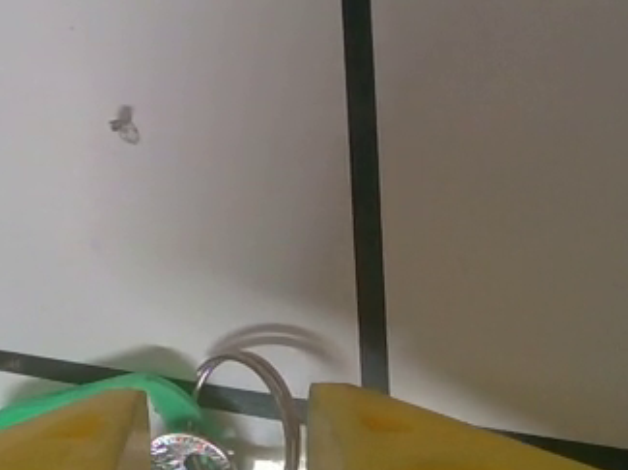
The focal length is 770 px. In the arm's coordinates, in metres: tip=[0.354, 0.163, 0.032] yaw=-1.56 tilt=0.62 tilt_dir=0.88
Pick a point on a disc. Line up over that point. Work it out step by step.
Disc: pixel (184, 469)
Where the gripper would land: (294, 369)
Error right in the image ≈ -0.018 m
Error up in the image ≈ -0.019 m
Image right, in the arm's axes = (cos(yaw), sin(yaw)) = (cos(-1.56), sin(-1.56)) = (0.011, -1.000)
Image up, in the arm's axes = (-sin(yaw), cos(yaw)) = (1.000, 0.011)
Move = error right · image right + error up · image up = -0.018 · (0.011, -1.000) + (-0.019) · (1.000, 0.011) = (-0.019, 0.018) m
New position = tip + move = (0.354, 0.163) + (-0.019, 0.018) = (0.335, 0.181) m
Length of the move = √((-0.019)² + 0.018²) = 0.026 m
Lined up to begin with (within 0.02 m)? 0.026 ≥ 0.02, so no
